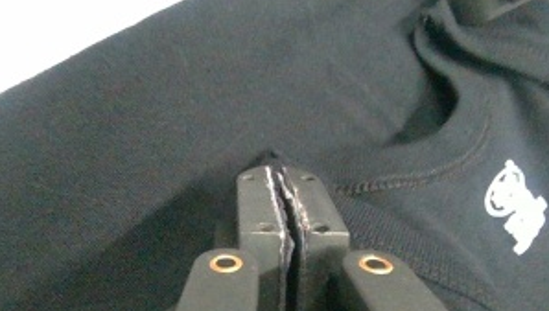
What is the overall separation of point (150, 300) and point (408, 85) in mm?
141

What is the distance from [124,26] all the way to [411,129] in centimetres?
11.9

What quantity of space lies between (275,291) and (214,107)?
74 millimetres

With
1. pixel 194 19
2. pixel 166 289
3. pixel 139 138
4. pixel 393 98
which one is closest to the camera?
pixel 166 289

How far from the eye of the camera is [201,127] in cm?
12.8

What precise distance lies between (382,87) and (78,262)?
0.134m

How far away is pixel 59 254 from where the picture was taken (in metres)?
0.096

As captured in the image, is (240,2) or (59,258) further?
(240,2)

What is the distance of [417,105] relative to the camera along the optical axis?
17.9cm

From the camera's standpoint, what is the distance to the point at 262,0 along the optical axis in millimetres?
155

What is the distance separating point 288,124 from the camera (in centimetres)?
13.8

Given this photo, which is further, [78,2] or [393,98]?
[393,98]

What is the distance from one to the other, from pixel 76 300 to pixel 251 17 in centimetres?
11.1

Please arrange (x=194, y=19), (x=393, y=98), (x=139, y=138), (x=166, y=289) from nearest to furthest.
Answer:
(x=166, y=289)
(x=139, y=138)
(x=194, y=19)
(x=393, y=98)

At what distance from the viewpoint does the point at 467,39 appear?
0.667ft

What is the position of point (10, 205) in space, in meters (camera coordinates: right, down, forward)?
(-0.068, 0.013, 0.096)

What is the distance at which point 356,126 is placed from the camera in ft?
0.510

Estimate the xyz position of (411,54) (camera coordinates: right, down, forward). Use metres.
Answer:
(0.062, -0.046, 0.190)

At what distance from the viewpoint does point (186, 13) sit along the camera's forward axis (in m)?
0.138

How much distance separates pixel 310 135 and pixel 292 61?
0.108 ft

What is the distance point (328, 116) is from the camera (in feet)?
0.493

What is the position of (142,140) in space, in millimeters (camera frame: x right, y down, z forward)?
(-40, -4, 118)
